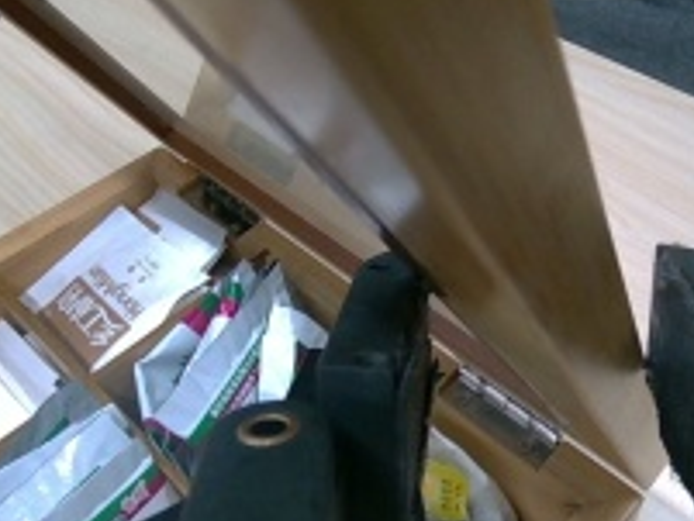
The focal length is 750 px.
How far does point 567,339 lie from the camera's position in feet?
0.28

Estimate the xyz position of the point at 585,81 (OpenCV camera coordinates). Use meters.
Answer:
(0.145, -0.110, 0.440)

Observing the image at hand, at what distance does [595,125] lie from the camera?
0.41 meters

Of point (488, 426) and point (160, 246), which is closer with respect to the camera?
point (488, 426)

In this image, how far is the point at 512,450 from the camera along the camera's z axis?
0.693ft

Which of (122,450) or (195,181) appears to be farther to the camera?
(195,181)

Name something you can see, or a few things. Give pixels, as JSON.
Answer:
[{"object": "lid", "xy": [402, 50]}]

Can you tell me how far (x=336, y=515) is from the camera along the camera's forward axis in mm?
63

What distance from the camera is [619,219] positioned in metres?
0.36

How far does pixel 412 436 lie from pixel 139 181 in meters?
0.25

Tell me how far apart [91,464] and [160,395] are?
0.101 feet

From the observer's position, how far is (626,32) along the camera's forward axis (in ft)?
5.10

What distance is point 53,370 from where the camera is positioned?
280 mm

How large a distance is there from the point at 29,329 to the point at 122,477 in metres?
0.07

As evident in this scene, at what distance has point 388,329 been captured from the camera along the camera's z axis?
8.0 centimetres

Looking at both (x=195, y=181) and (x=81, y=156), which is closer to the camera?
(x=195, y=181)

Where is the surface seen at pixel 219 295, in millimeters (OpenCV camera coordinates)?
(-41, 11, 259)

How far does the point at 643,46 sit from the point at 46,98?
1359 mm
